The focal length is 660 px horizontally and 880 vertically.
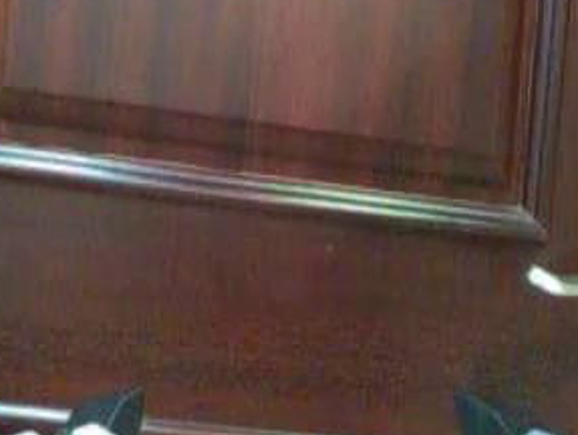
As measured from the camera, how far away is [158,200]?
1.488ft

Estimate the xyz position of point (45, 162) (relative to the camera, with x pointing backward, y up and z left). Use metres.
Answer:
(-0.444, 0.029, 0.167)

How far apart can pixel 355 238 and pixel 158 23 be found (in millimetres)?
180

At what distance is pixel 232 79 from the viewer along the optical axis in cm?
45.6

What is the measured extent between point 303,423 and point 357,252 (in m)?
0.100

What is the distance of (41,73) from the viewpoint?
44.1 centimetres

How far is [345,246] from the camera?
46.8 centimetres

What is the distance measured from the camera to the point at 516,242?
1.575 feet

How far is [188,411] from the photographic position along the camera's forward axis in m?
0.464

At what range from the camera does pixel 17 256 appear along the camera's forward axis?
0.446m

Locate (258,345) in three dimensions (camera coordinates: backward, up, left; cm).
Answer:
(-46.6, -6.8, 2.0)

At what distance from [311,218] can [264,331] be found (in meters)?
0.069

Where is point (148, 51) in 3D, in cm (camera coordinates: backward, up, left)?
(-44.8, 8.7, 9.7)

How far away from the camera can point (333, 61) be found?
0.463 m

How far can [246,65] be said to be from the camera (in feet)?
1.497

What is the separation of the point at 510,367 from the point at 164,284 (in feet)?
0.840

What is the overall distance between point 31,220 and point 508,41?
353mm

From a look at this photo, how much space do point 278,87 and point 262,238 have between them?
81 mm
